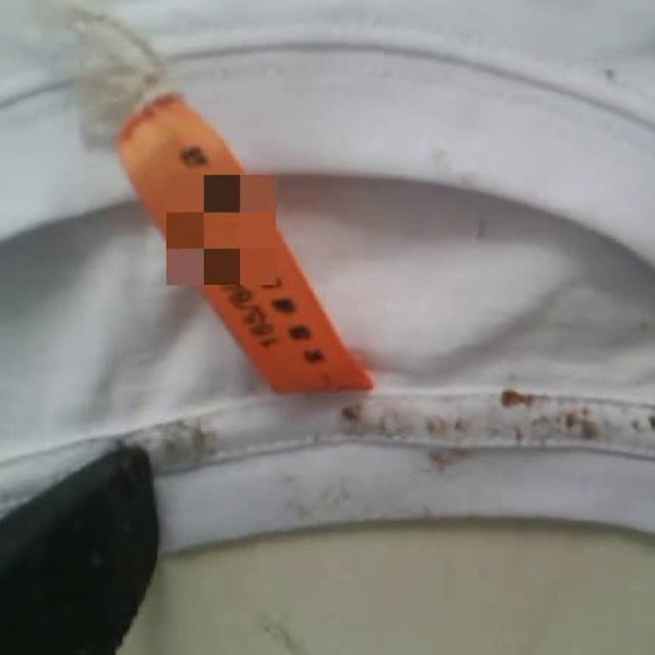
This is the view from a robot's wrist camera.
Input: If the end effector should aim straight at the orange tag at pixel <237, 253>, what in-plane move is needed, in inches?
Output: left: 1.1 in / up: 1.8 in
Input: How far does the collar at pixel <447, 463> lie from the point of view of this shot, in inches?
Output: around 4.7 in
